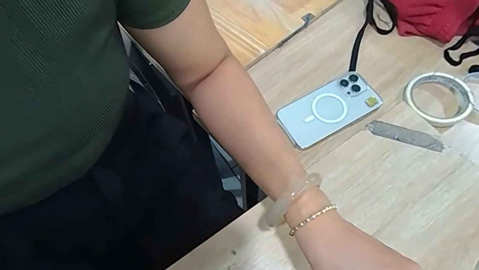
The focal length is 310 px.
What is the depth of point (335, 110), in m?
0.493
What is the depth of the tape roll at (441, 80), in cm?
49.9
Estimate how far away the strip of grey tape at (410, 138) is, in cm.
44.0
